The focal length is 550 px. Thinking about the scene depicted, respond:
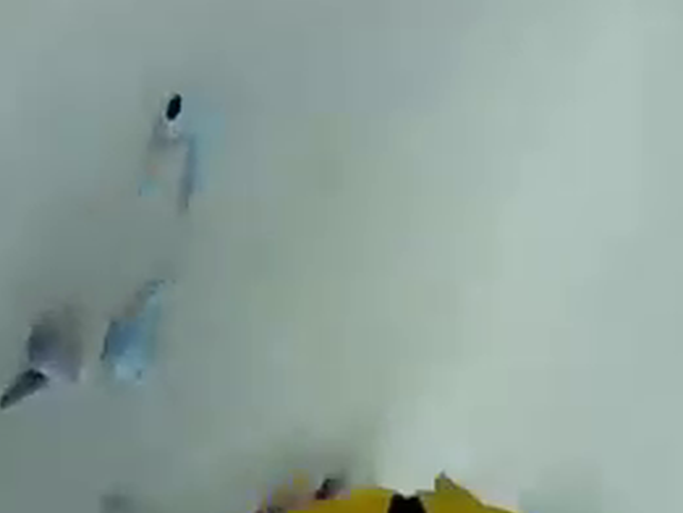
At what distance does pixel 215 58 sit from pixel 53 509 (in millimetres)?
151

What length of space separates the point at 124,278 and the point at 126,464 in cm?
5.5

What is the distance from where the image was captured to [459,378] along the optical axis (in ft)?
0.527

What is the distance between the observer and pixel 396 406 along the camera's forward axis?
0.158 metres

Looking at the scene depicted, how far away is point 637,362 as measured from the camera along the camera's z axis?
0.167m

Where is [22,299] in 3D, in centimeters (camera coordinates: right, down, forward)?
(-9.9, 1.4, 15.0)

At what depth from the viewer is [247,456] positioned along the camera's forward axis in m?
0.151

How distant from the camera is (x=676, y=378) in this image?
6.62 inches

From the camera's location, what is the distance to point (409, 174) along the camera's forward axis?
0.555 ft

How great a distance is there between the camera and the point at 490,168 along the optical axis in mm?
172

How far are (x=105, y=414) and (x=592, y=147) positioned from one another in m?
0.182

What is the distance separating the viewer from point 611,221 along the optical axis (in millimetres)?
174

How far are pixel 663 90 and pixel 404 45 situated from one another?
108 millimetres

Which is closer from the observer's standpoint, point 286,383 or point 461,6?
point 286,383

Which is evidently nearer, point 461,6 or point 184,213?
point 184,213

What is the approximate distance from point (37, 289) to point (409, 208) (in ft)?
0.388

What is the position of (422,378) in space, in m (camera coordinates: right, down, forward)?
(0.023, 0.036, 0.160)

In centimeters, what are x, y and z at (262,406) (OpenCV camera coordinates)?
(-2.3, 4.3, 15.4)

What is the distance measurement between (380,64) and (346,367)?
9.8 centimetres

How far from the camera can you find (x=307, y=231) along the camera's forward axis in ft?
0.535

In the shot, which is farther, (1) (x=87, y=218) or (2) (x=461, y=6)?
(2) (x=461, y=6)
